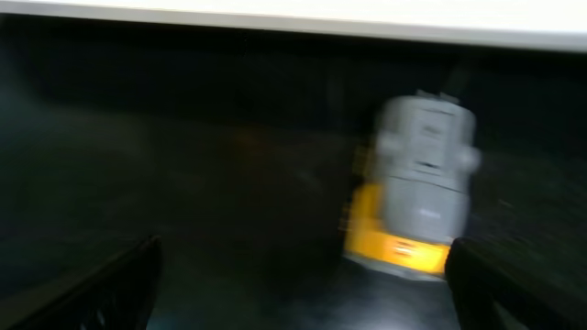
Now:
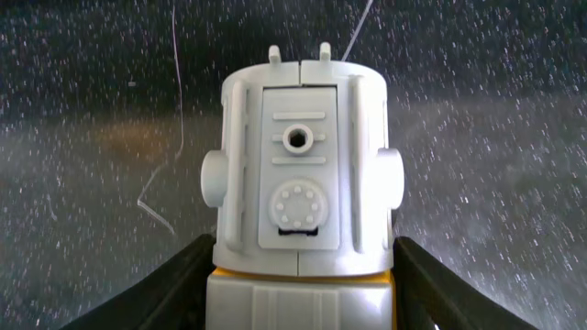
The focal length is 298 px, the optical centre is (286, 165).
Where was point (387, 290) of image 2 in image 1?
moved
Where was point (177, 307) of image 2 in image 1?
on the gripper
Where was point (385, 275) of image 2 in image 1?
moved
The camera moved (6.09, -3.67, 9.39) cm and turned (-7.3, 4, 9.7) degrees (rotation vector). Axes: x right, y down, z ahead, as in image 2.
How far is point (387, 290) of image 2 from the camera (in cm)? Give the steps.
In image 1: it moved, so can't triangulate
Depth: about 6.8 cm
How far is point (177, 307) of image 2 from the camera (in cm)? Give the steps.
In image 1: it moves with the camera, so can't triangulate
Depth: about 6.3 cm
